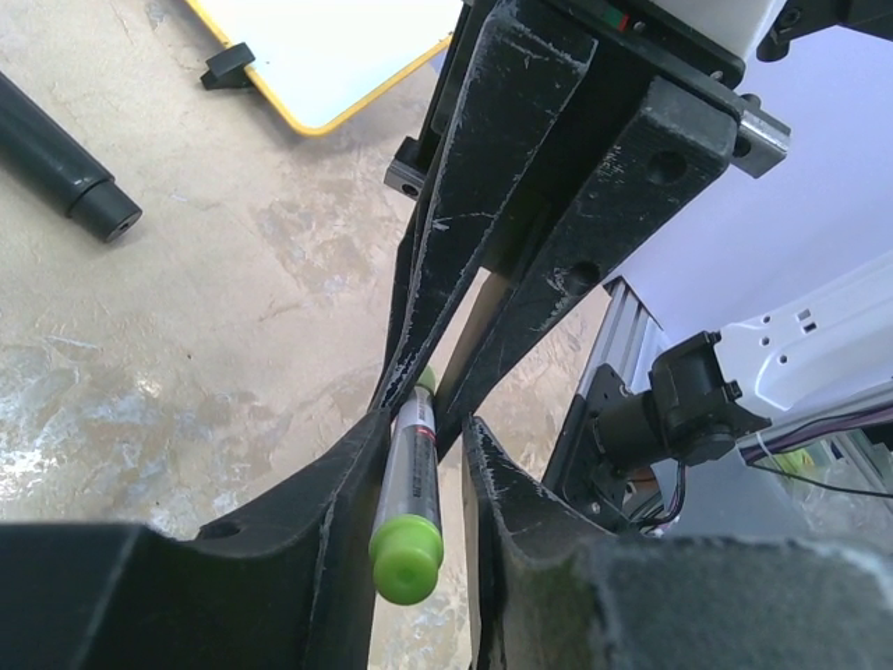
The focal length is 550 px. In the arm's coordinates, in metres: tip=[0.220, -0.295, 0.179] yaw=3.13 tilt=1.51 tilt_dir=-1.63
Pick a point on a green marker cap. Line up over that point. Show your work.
Green marker cap: pixel (408, 543)
Spot straight below the gripper: (425, 429)
Offset right in the picture ≈ -0.035 m
Offset up in the picture ≈ -0.048 m
Picture right, in the arm's axes = (cos(yaw), sin(yaw)) = (cos(3.13), sin(3.13)) = (-1.000, 0.012)
Picture up, in the arm's axes = (-sin(yaw), cos(yaw)) = (-0.012, -1.000)
Move = offset right · picture right + offset up · picture up = -0.035 · (-1.000, 0.012) + (-0.048) · (-0.012, -1.000) = (0.036, 0.048) m
New position = tip + move = (0.220, -0.295) + (0.036, 0.048) = (0.256, -0.247) m
Distance to move = √(0.036² + 0.048²) = 0.060 m
Lined up already (within 0.02 m)? 0.060 ≥ 0.02, so no
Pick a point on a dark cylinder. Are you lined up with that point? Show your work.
Dark cylinder: pixel (38, 150)
Spot straight below the gripper: (425, 429)
Offset right in the picture ≈ -0.136 m
Offset up in the picture ≈ 0.155 m
Picture right, in the arm's axes = (cos(yaw), sin(yaw)) = (cos(3.13), sin(3.13)) = (-1.000, 0.012)
Picture up, in the arm's axes = (-sin(yaw), cos(yaw)) = (-0.012, -1.000)
Move = offset right · picture right + offset up · picture up = -0.136 · (-1.000, 0.012) + 0.155 · (-0.012, -1.000) = (0.134, -0.157) m
New position = tip + move = (0.220, -0.295) + (0.134, -0.157) = (0.354, -0.452) m
Distance to move = √(0.134² + (-0.157)²) = 0.206 m
Lined up (within 0.02 m)? 0.206 ≥ 0.02, so no
